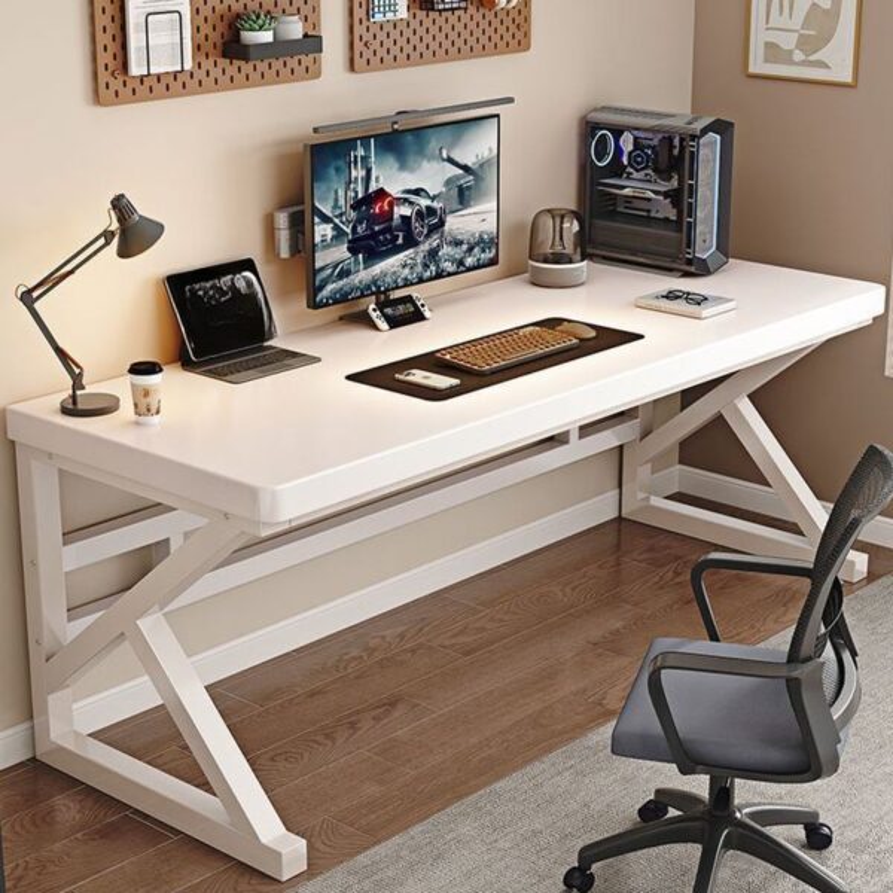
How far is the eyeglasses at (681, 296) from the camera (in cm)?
394.1
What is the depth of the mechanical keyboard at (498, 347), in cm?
354.5
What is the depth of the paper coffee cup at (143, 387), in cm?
307.8
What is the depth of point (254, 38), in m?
3.40
